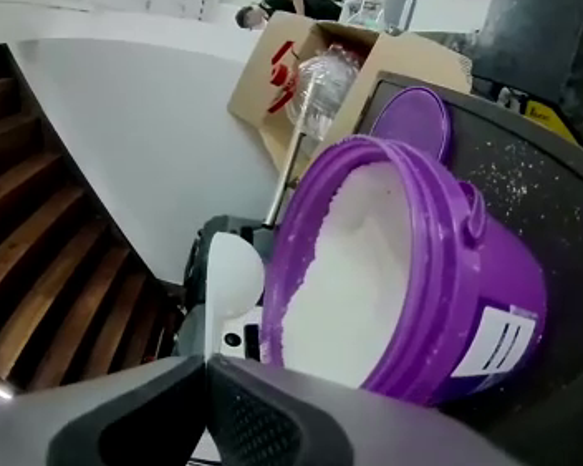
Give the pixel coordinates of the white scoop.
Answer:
[234,264]

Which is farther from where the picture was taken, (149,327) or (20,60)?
(149,327)

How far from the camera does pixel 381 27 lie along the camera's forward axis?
672 mm

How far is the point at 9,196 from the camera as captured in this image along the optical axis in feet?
2.293

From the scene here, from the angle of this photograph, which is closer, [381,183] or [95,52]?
[381,183]

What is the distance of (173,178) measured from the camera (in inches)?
54.31

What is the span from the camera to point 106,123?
109.2 cm

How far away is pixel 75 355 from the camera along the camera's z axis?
92.5cm

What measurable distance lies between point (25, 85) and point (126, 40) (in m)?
0.689

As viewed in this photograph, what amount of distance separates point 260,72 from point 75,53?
1.040m

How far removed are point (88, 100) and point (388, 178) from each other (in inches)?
62.69

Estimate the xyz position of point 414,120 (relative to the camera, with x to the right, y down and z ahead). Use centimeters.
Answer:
(16.1, -13.8, 30.9)

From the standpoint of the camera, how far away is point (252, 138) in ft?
4.482

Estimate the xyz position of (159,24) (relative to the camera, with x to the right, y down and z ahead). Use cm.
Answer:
(-80.4, -150.0, 129.1)

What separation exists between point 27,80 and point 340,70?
167.1 cm

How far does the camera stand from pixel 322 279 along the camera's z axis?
0.216 meters

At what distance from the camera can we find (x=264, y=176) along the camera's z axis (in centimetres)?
150.7

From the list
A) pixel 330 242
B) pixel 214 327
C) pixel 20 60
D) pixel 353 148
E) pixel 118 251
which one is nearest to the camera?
pixel 214 327
